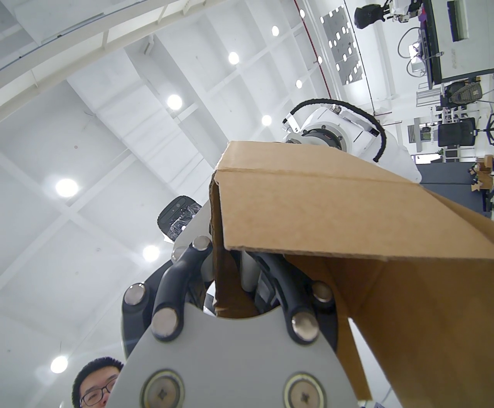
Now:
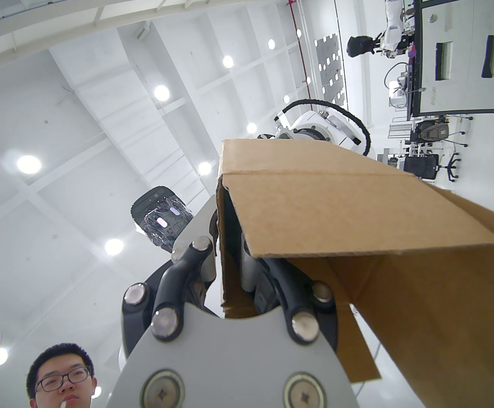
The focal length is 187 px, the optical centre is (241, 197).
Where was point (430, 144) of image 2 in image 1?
[463, 107]
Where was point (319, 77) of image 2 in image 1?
[331, 54]
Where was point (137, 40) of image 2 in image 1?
[145, 55]
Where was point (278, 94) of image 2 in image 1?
[290, 81]
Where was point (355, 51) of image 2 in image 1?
[364, 22]
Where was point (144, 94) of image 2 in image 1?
[159, 106]
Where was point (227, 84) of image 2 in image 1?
[236, 80]
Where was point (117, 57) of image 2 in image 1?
[128, 75]
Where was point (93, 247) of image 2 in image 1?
[133, 255]
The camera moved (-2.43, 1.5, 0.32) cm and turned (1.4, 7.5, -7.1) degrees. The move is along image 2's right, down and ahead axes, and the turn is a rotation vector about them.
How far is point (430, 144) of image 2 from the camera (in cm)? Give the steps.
Same point in image 1: (463, 107)
Lens distortion: too large to triangulate
Estimated depth ~ 287.2 cm
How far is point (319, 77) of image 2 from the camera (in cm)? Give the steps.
Same point in image 1: (331, 54)
Lens distortion: too large to triangulate
Estimated depth ~ 528.4 cm
